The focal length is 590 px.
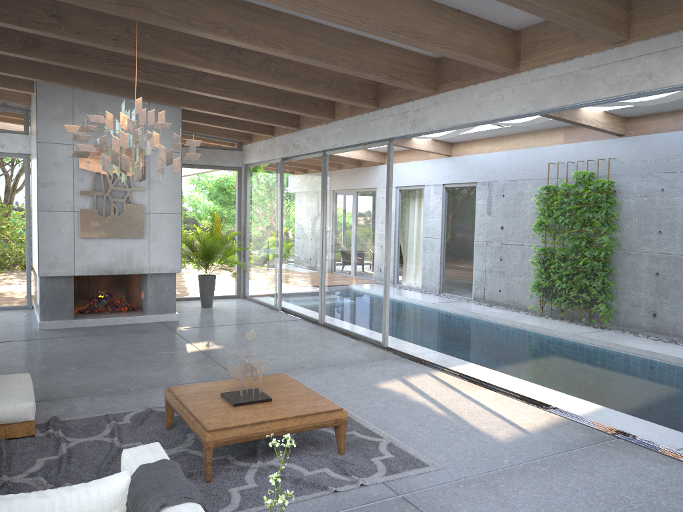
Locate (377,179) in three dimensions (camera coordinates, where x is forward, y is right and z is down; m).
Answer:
(7.98, 0.48, -1.03)

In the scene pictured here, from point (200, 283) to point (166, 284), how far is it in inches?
51.2

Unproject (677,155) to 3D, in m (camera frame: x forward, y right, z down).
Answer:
(8.59, 4.88, -1.47)

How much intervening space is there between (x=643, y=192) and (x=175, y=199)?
726 cm

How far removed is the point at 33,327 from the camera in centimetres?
868

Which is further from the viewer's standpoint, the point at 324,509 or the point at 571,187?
the point at 571,187

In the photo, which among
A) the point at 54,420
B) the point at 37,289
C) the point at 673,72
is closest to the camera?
the point at 673,72

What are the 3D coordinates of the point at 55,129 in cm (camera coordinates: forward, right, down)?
(845, -408, -181)

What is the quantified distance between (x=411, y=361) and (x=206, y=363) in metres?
2.44

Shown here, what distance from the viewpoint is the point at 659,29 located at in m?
4.36

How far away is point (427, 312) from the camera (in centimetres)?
1127

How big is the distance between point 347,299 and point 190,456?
4.74 metres

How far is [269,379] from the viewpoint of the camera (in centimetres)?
497

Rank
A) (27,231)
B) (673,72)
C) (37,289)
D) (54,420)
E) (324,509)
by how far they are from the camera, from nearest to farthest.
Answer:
(324,509)
(673,72)
(54,420)
(37,289)
(27,231)

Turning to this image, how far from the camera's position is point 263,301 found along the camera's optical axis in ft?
37.3

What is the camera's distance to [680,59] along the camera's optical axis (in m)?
4.25

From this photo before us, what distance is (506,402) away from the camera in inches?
222

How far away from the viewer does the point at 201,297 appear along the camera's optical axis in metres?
10.8

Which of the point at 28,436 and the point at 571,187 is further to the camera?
the point at 571,187

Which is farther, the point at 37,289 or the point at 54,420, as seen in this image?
the point at 37,289

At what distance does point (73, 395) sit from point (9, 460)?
150 centimetres

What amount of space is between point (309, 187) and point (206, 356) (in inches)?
144

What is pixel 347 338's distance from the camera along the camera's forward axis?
842 cm
